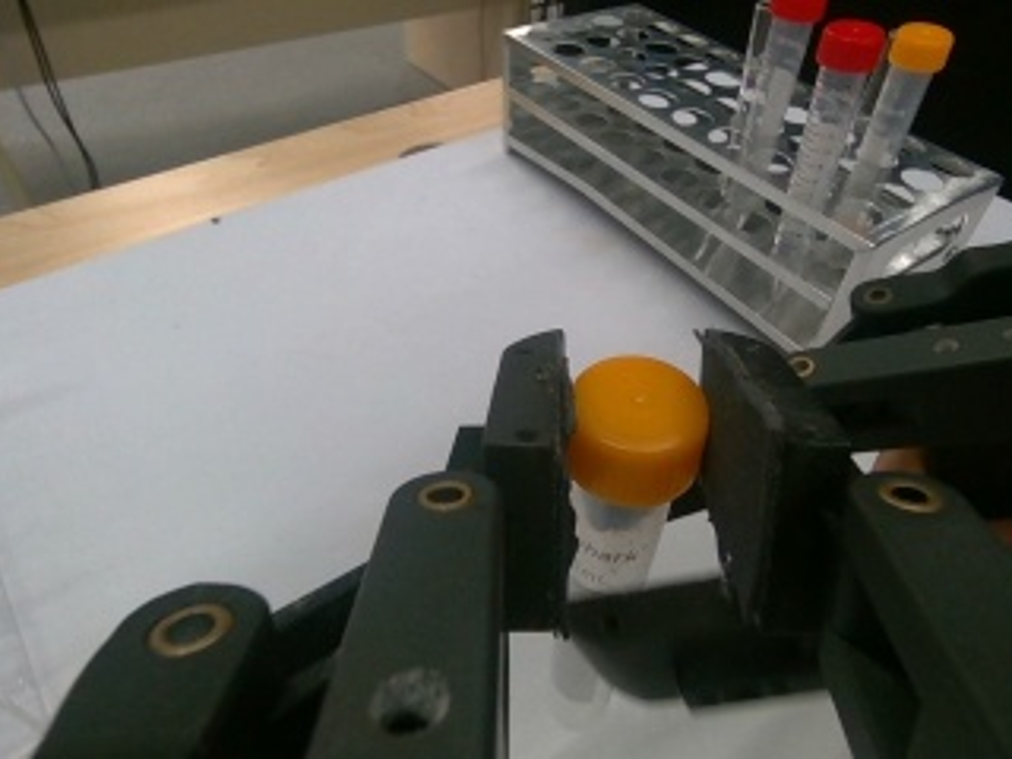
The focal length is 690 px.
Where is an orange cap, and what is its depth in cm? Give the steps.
Pixel: (640, 434)
Edge pixels: (575, 425), (704, 439)
Span in pixels = √((704 − 575)² + (439 − 425)²) = 130 px
Actual span ≈ 1.6 cm
Distance from the camera = focal length × actual span / span in pixels = 690 × 1.6 / 130 = 8.5 cm
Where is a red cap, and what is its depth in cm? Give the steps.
Pixel: (855, 39)
Edge pixels: (824, 39), (882, 53)
Span in pixels = √((882 − 824)² + (53 − 39)²) = 60 px
Actual span ≈ 2.1 cm
Distance from the camera = focal length × actual span / span in pixels = 690 × 2.1 / 60 = 24.1 cm
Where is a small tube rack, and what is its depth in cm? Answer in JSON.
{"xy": [621, 80], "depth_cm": 35.1}
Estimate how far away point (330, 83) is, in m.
2.04
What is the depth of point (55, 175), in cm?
144.7
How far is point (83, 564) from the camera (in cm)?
22.0
